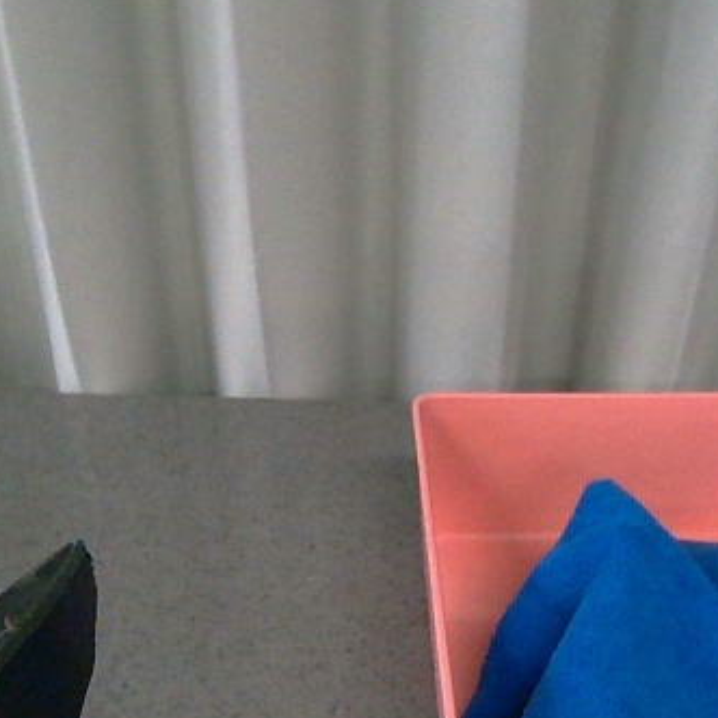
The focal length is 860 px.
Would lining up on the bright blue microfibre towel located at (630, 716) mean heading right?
Yep
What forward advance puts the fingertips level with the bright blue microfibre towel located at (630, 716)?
Roughly 15.0 cm.
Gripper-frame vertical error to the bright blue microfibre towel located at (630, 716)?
Down 21.4 cm.
